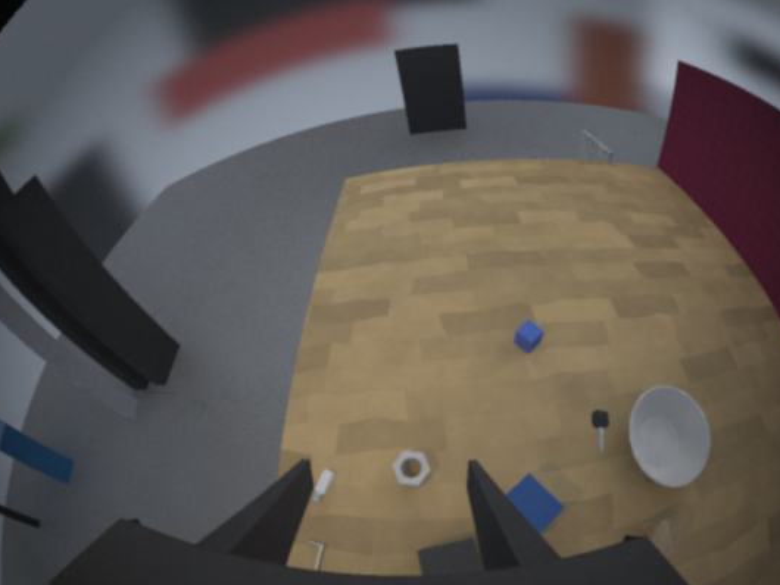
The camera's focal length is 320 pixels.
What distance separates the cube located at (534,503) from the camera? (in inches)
10.5
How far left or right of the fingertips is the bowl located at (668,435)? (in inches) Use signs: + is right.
13.9
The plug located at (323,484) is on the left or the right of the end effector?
left
